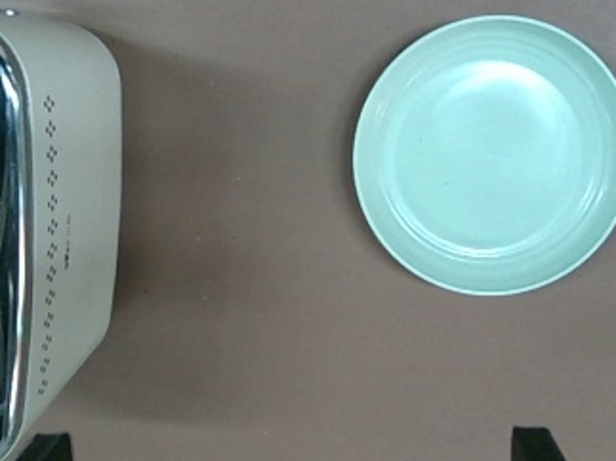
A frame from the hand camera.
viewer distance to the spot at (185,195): 54.8 cm.
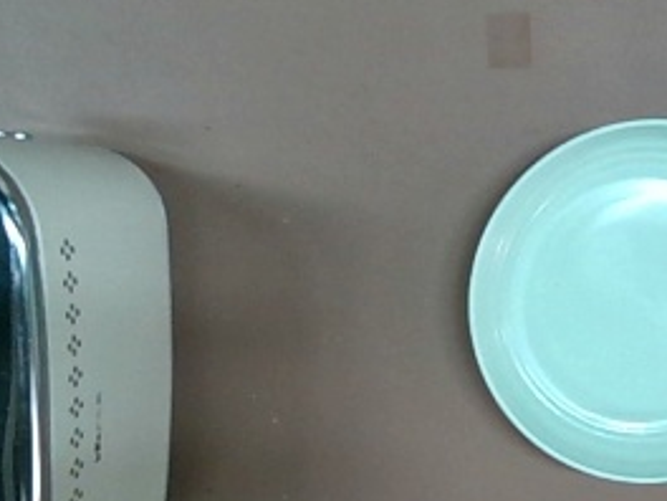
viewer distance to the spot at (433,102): 54.6 cm.
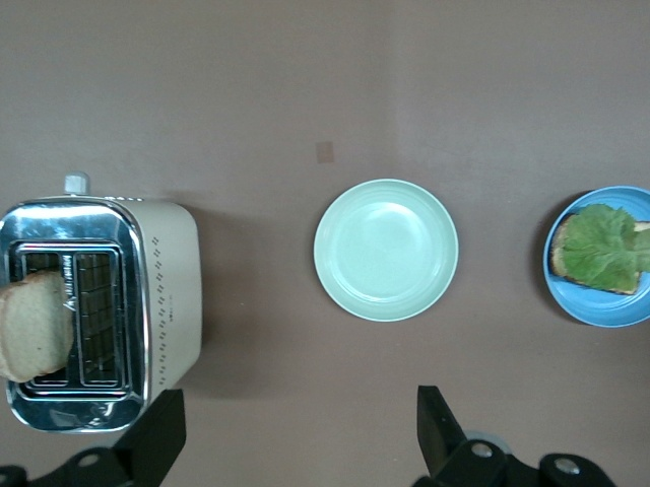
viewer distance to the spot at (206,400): 59.5 cm.
